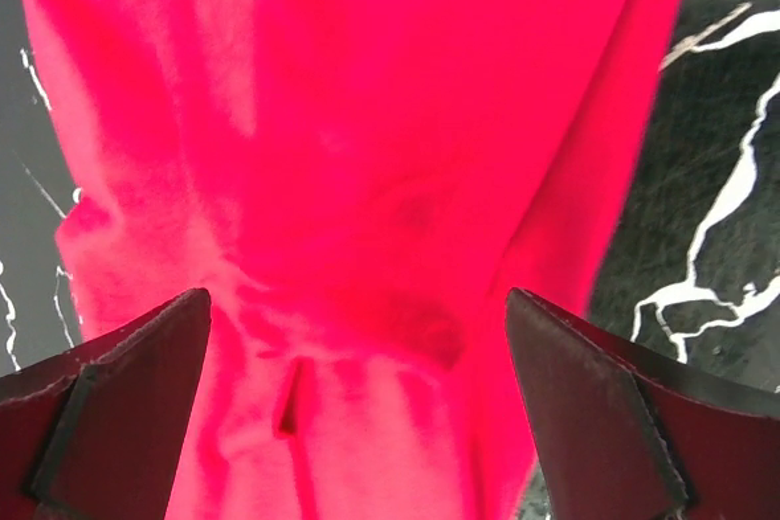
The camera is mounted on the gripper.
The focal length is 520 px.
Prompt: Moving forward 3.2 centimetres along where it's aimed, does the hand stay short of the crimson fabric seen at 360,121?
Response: yep

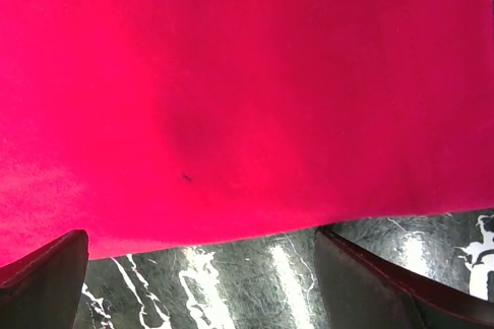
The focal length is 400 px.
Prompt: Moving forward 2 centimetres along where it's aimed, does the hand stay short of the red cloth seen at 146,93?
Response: yep

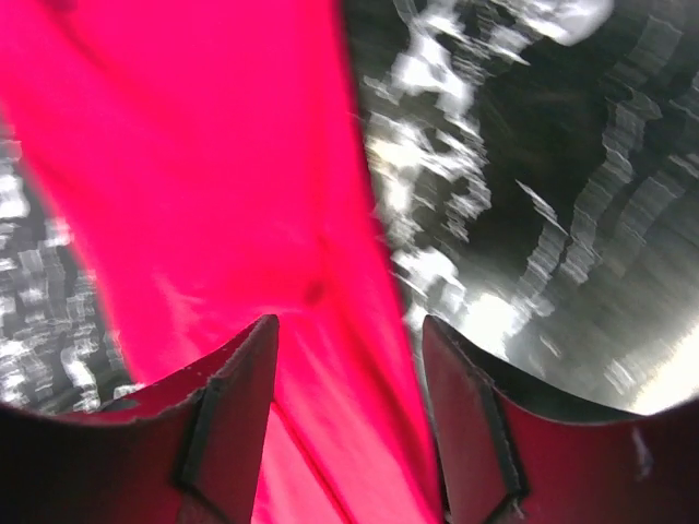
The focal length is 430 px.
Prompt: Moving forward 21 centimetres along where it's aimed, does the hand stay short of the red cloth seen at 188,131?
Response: nope

